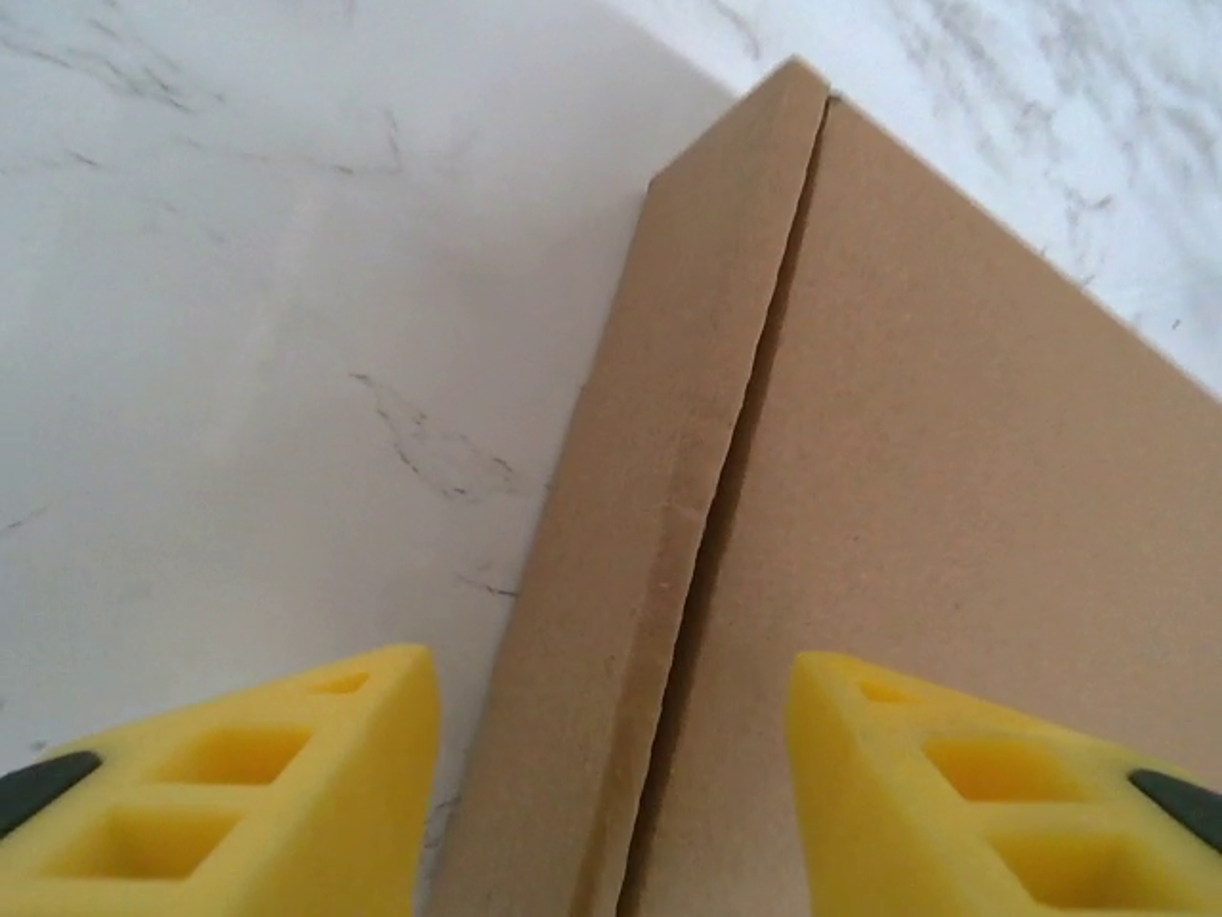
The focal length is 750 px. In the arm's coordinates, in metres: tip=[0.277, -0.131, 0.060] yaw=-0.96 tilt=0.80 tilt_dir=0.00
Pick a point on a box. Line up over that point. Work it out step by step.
Box: pixel (863, 434)
Where the gripper would land: (591, 679)
Offset right in the image ~ 0.045 m
Offset up in the image ~ 0.036 m
Image right, in the arm's axes = (cos(yaw), sin(yaw)) = (cos(-0.96), sin(-0.96)) = (0.574, -0.819)
Image up, in the arm's axes = (-sin(yaw), cos(yaw)) = (0.819, 0.574)
Move = offset right * image right + offset up * image up = 0.045 * (0.574, -0.819) + 0.036 * (0.819, 0.574) = (0.055, -0.016) m
Goal = tip + move = (0.277, -0.131) + (0.055, -0.016) = (0.332, -0.147) m
Length of the move = sqrt(0.055**2 + (-0.016)**2) = 0.057 m
Lined up to begin with (within 0.02 m)? 0.057 >= 0.02, so no
